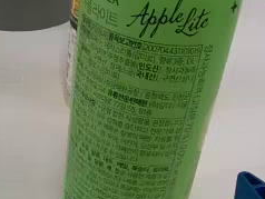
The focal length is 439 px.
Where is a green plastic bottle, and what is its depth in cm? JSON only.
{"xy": [150, 96], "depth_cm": 16.3}
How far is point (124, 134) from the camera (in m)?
0.17
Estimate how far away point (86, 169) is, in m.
0.19
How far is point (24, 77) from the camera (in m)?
0.39
